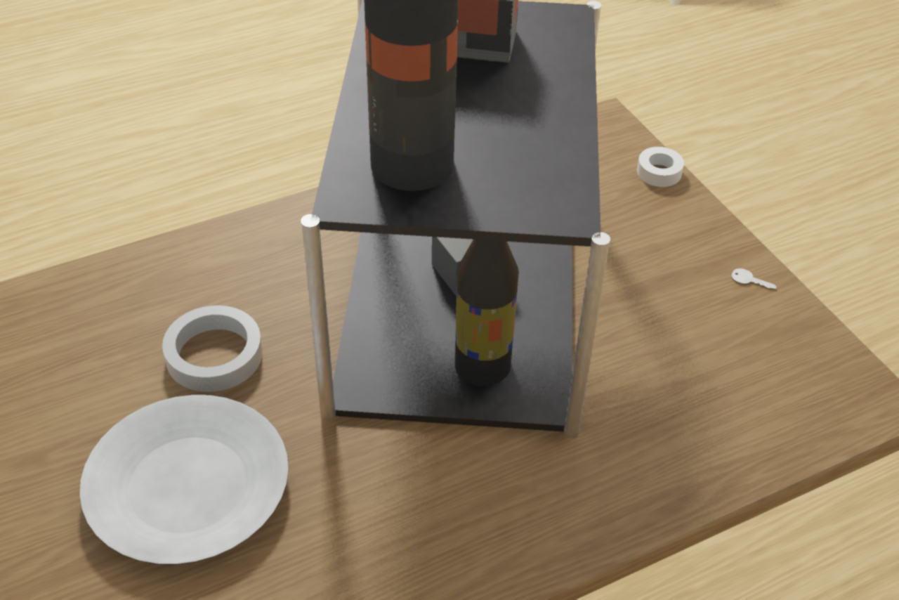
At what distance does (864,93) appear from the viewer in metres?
2.781

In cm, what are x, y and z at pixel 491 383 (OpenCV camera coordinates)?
(4.4, 8.7, 119.9)

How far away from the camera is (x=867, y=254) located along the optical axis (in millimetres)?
2381

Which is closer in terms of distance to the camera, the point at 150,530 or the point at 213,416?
the point at 150,530

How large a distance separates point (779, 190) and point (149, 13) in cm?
164.4

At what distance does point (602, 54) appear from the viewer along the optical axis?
2877 mm

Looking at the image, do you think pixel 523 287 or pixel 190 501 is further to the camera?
pixel 523 287

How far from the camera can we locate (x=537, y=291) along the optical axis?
129.9cm

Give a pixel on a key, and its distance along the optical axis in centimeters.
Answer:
(748, 278), 133.0 centimeters

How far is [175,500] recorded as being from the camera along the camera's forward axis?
3.613 ft

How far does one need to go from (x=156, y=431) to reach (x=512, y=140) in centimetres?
45.7

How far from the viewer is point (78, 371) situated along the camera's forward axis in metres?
1.217

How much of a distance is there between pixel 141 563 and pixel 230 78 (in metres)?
1.903

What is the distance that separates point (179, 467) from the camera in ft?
3.701

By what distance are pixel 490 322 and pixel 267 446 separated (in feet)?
0.827

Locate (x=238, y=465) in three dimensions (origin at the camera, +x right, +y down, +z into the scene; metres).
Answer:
(-0.208, 0.163, 1.131)

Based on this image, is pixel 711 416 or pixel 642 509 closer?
pixel 642 509

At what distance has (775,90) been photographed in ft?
9.123
